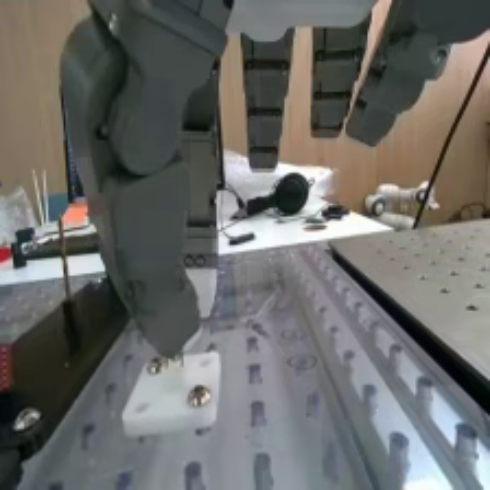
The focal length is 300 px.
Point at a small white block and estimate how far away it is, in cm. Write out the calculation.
Position in the image: (169, 407)
Edges: (129, 399), (218, 389)
Span in the image = √((218 − 129)² + (399 − 389)²) = 90 px
Real span ≈ 4.0 cm
Distance = focal length × real span / span in the image = 300 × 4.0 / 90 = 13.3 cm
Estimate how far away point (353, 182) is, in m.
2.544
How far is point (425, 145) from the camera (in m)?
2.645
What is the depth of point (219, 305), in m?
0.234
